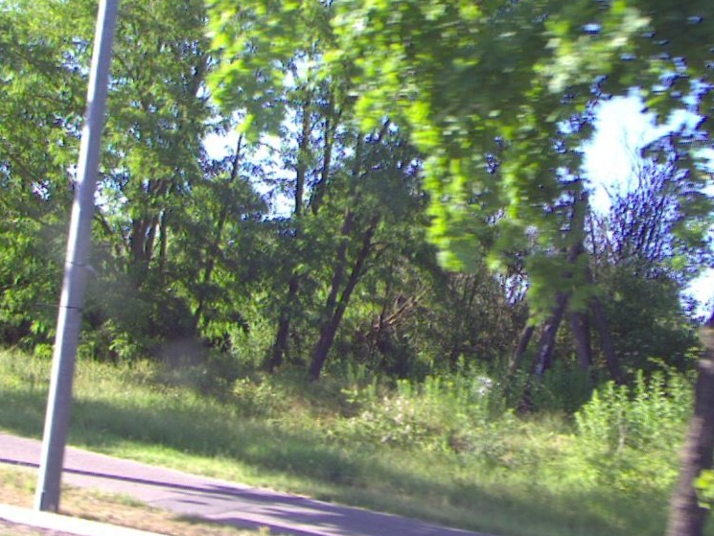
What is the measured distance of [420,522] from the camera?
9.51 meters

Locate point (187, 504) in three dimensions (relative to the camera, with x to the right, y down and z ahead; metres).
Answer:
(-1.64, 2.19, 8.84)

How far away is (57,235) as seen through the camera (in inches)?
844

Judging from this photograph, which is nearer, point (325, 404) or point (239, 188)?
point (325, 404)

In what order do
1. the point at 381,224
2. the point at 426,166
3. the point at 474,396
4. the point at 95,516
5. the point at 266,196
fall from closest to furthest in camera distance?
the point at 426,166, the point at 95,516, the point at 474,396, the point at 381,224, the point at 266,196

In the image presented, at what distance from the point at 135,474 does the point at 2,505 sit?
2886mm

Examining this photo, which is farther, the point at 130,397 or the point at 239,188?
the point at 239,188

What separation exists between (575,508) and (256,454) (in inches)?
163

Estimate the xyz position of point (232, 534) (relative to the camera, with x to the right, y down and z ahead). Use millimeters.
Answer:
(-1043, 2130, 7648)

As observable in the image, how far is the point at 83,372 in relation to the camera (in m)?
21.0

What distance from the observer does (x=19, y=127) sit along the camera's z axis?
22.0m

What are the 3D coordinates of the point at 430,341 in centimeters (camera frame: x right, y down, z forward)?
(252, 250, 3298)

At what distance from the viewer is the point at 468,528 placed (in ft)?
30.4

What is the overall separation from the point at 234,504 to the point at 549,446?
281 inches

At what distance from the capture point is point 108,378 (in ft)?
66.8

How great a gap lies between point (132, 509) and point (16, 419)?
244 inches

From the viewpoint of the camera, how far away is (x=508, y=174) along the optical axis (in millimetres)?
7602

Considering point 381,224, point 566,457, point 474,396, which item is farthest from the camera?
point 381,224

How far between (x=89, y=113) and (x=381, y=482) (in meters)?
6.06

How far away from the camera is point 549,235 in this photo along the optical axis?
7.65 meters

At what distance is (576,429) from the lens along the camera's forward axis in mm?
16499

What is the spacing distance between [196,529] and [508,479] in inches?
266
